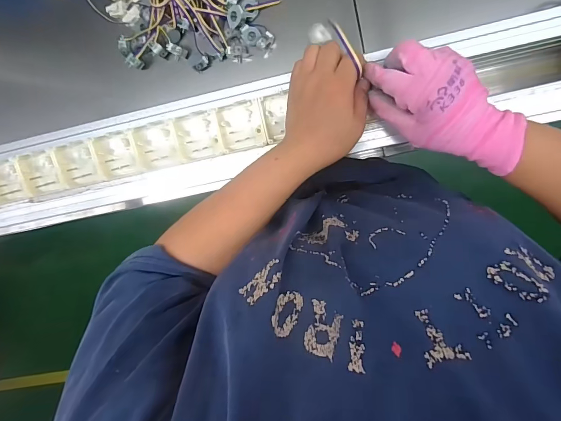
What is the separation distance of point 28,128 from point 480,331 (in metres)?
0.973

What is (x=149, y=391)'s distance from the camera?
20.6cm

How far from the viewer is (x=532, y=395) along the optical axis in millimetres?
176

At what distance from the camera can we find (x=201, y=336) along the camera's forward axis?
0.232 metres

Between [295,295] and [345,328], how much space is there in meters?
0.037

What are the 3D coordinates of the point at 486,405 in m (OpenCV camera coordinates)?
(0.104, 0.097, 0.179)

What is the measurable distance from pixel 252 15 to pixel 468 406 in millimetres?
483

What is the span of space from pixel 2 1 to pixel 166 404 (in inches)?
32.16

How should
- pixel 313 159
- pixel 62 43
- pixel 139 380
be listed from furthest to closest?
pixel 62 43 > pixel 313 159 > pixel 139 380

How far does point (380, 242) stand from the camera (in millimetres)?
259

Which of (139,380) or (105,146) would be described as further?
(105,146)

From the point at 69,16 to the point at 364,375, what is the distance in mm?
908

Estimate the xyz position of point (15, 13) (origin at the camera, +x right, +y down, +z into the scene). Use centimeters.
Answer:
(-52.8, -39.5, 66.7)

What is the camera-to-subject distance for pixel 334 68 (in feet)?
1.020

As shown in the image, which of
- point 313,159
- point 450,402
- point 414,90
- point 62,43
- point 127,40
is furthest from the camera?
point 62,43

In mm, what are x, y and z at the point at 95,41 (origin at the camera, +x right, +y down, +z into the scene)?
(-441, -406, 801)

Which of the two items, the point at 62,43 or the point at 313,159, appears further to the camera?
the point at 62,43

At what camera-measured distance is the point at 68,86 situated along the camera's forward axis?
2.713 ft

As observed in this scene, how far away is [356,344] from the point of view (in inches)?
8.50

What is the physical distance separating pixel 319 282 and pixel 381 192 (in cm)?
14.4

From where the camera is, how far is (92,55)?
81.5 cm

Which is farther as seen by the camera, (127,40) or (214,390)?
(127,40)

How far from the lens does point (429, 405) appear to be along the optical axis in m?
0.187
